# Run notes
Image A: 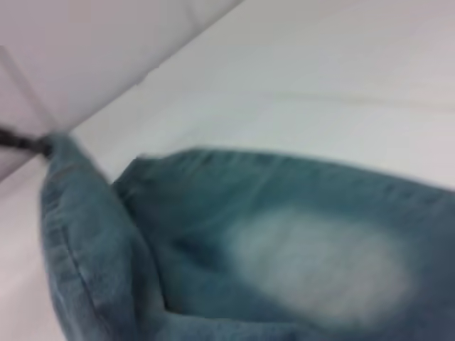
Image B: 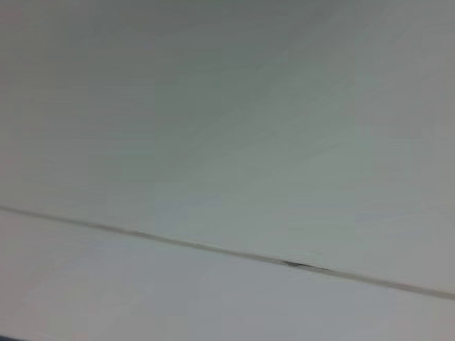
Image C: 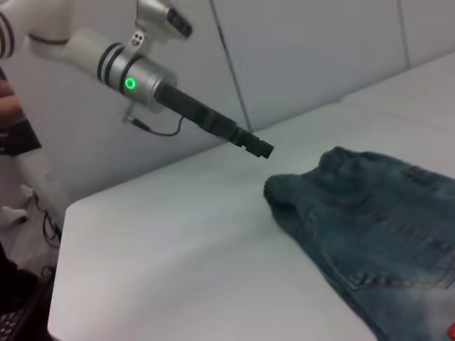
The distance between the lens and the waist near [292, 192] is 53.8 cm.
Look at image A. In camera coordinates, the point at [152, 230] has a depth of 45.5 cm.
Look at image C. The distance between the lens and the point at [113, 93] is 79.3 cm.
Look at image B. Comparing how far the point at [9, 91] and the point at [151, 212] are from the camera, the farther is the point at [9, 91].
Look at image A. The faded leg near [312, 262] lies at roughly 34.3 cm from the camera.
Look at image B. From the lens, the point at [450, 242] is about 36.1 cm away.
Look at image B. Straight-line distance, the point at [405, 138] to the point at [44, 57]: 48.1 cm.
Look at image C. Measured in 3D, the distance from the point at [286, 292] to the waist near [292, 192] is 16.2 cm.
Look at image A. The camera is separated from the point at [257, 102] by 62.4 cm.
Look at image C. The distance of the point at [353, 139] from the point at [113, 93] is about 43.5 cm.
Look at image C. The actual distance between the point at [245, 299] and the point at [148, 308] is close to 10.7 cm.
